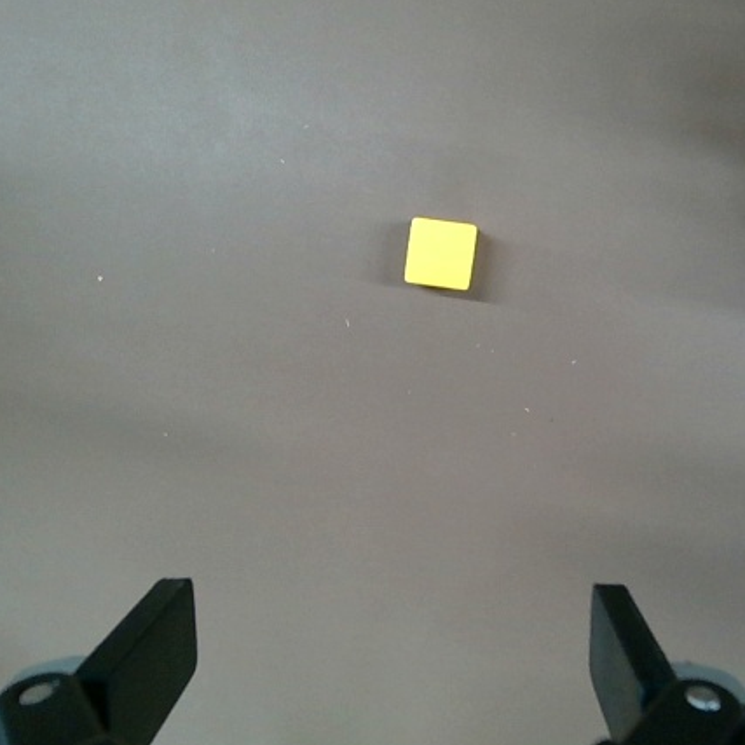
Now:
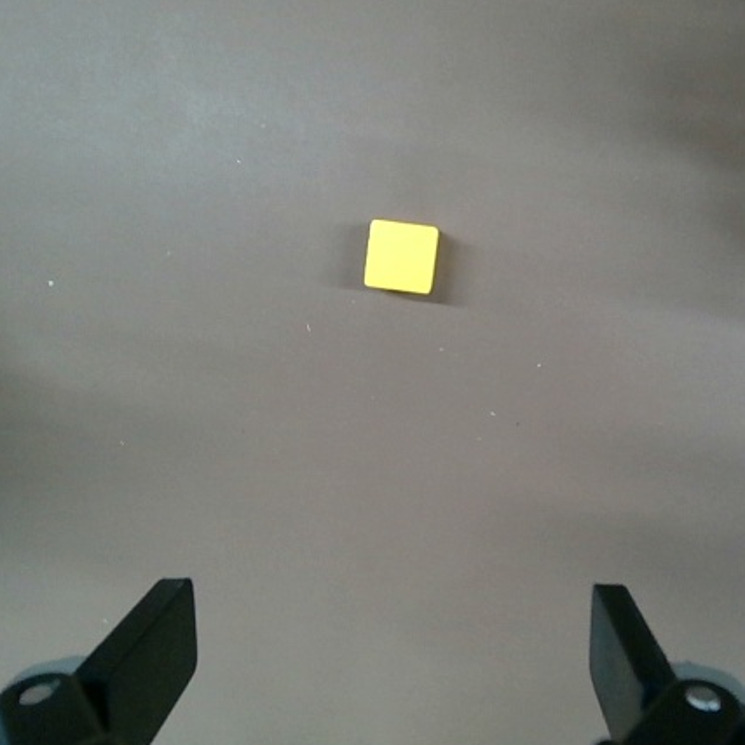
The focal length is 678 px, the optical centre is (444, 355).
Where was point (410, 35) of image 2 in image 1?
[451, 39]
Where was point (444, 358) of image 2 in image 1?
[480, 354]
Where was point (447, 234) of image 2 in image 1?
[485, 232]
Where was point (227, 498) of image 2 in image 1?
[265, 490]
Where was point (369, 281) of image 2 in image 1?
[408, 278]
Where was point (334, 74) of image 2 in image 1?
[376, 76]
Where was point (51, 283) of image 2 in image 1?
[99, 279]
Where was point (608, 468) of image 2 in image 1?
[641, 465]
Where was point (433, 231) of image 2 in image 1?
[472, 229]
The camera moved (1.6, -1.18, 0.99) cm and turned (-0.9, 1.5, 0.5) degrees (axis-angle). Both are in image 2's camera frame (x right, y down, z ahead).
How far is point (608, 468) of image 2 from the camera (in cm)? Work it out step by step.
In image 1: (641, 465)
Lens distortion: small
With the camera's turn undone = (641, 465) rotated by (0.9, -1.5, -0.5) degrees = (622, 452)
Disparity in y = 452 - 468 = -16 px
Pixels from centre = 452 - 355 = 97 px
Depth = (focal length × move down - pixels from centre × move ahead) / disparity = (678 × (-1.18) - 97 × 0.99) / (-16) = (-800.04 - 96.03) / (-16) = -896.07 / (-16) = 56.0 cm
